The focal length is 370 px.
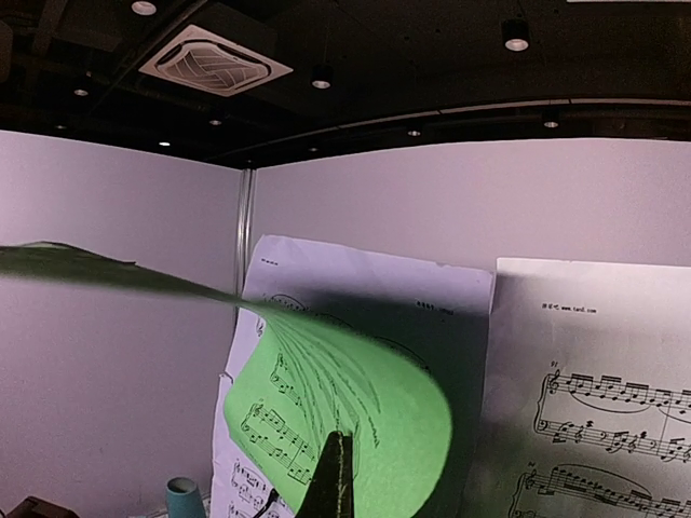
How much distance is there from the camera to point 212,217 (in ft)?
3.055

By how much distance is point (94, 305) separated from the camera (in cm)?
68.4

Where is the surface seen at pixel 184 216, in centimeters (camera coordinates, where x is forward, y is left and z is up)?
(86.1, 41.1, 10.1)

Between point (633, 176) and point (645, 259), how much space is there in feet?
0.431

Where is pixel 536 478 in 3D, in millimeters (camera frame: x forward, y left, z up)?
(124, -81, -96)

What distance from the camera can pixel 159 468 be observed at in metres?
0.805

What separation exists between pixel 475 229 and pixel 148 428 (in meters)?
0.909

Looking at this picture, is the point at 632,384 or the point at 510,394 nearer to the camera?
the point at 632,384

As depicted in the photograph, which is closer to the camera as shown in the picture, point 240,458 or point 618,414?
point 618,414

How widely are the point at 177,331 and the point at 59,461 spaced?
0.468m

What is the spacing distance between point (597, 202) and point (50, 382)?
1116mm

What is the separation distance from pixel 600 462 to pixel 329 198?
76.4cm

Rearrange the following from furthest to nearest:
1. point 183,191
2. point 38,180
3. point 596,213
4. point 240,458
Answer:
1. point 183,191
2. point 38,180
3. point 596,213
4. point 240,458

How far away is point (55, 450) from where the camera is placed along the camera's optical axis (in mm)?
581

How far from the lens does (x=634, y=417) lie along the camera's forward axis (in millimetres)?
102

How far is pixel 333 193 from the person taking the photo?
821mm

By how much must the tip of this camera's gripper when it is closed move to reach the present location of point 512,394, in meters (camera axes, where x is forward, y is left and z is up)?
(0.047, -0.070, -0.007)

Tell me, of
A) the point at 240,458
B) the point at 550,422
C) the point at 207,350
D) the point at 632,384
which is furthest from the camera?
the point at 207,350

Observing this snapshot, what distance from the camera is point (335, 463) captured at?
7.5 centimetres

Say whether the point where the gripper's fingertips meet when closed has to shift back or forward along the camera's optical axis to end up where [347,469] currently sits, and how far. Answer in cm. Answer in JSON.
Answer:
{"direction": "back", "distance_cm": 2.1}

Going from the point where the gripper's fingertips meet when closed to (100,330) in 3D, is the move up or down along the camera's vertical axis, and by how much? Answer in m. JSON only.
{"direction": "down", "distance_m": 0.117}

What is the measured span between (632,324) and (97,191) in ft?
2.904

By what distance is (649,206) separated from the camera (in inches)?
17.10

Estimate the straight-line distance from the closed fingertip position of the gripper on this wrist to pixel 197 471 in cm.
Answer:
109.6

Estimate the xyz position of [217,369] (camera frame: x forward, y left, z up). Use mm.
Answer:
(970, 370, -322)

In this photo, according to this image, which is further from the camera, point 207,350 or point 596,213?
point 207,350

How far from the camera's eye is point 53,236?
1.967 ft
